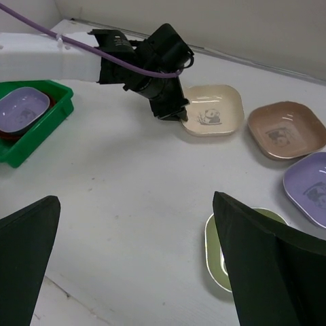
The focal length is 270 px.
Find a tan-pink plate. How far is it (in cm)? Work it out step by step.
Position in the image: (286, 129)
Edges: (254, 140), (319, 119)
Size in pixels = sqrt((319 - 254)^2 + (140 - 119)^2) = 68 px
Actual size: about 14.3 cm
Depth = focal length * actual size / size in pixels = 270 * 14.3 / 68 = 56.8 cm
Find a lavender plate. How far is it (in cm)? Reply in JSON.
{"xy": [324, 191], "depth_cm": 50.8}
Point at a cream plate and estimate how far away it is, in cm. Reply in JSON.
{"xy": [213, 111], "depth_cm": 65.2}
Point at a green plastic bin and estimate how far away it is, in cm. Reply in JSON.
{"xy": [29, 145], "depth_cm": 62.6}
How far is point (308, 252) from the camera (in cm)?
6.6
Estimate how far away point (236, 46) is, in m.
0.746
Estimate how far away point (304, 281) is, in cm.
6.4
